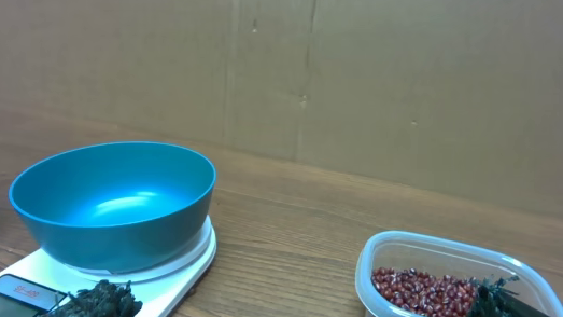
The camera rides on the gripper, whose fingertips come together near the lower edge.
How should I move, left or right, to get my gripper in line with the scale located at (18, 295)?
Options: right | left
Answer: left
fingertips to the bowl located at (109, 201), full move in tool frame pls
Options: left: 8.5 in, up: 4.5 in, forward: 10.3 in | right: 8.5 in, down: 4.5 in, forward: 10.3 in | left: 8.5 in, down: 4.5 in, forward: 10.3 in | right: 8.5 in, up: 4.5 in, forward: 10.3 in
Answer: left: 8.5 in, down: 4.5 in, forward: 10.3 in
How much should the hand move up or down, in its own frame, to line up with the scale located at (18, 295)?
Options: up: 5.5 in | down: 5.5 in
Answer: down: 5.5 in
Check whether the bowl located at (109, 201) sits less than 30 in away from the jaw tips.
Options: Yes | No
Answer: Yes
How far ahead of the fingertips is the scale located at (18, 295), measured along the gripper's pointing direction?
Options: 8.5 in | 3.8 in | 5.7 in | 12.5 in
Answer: 5.7 in
